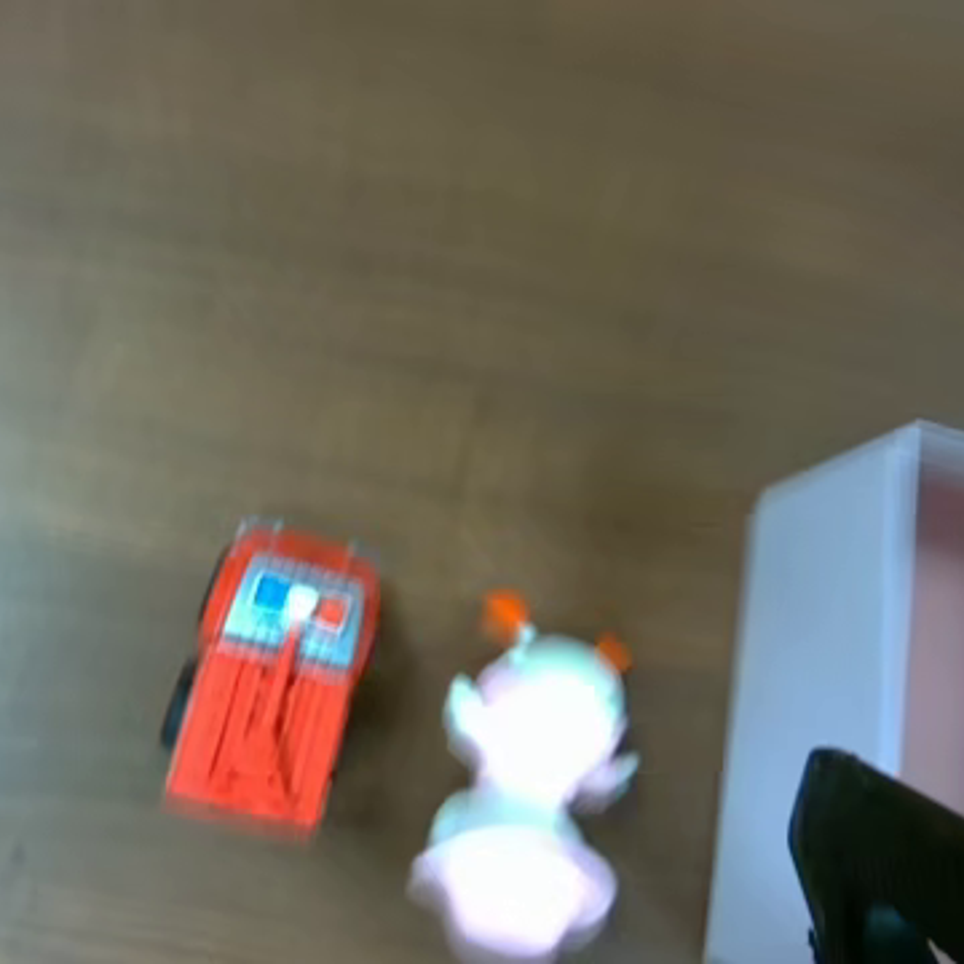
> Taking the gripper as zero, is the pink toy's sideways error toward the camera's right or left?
right
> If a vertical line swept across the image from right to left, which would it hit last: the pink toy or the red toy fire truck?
the red toy fire truck
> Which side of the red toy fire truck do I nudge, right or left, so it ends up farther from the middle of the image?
right
